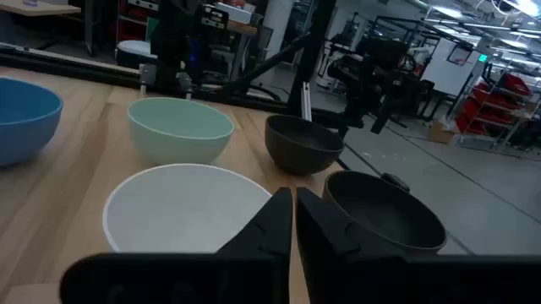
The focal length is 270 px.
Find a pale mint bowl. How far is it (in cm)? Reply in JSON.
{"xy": [181, 140], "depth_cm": 34.8}
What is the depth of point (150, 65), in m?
0.71
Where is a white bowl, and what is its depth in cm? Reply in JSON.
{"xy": [181, 207], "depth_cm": 29.2}
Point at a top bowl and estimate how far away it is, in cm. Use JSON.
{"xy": [30, 105], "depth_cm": 36.2}
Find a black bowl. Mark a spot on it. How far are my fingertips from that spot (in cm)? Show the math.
Where the fingertips would meet: at (297, 202), depth ≈ 11.0 cm
Black bowl: at (305, 147), depth ≈ 44.0 cm
Ahead = object depth - fingertip depth = 44.0 - 11.0 = 33.0 cm
Right of the fingertips ≈ 4.3 cm
Down from the fingertips ≈ -3.1 cm
Straight-line distance = √(ahead² + right² + down²) = √(33.0² + 4.3² + (-3.1)²) = 33.4 cm
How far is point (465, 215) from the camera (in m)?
2.79
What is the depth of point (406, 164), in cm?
365.2
